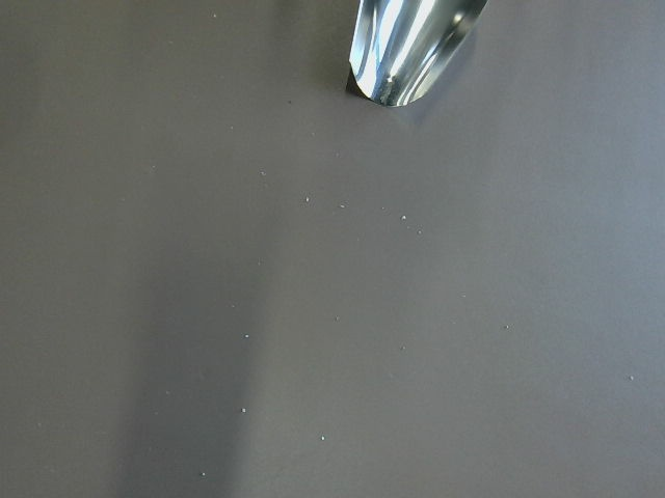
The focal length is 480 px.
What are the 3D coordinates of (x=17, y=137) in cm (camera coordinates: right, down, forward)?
(-26.2, -9.1, 39.6)

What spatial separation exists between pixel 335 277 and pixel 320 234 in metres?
0.04

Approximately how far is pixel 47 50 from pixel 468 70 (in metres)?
0.35

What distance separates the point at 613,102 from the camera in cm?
40.6

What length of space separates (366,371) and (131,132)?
27.6cm

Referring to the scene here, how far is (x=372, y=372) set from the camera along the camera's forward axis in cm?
38.7

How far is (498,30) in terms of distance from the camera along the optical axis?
0.41 metres

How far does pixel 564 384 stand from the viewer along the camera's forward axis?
389 millimetres

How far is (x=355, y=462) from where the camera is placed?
38.1cm

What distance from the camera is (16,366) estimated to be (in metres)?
0.38

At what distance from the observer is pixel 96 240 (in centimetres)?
39.1

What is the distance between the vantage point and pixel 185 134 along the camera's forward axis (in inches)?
15.68

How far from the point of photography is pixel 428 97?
15.90 inches

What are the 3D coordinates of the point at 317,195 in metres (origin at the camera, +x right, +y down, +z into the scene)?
(-0.014, -0.043, 0.397)

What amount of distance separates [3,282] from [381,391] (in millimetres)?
318

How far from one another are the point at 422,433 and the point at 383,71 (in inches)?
11.53

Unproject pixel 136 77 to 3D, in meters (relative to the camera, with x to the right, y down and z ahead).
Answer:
(-0.165, -0.142, 0.401)

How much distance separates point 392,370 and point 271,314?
0.11m
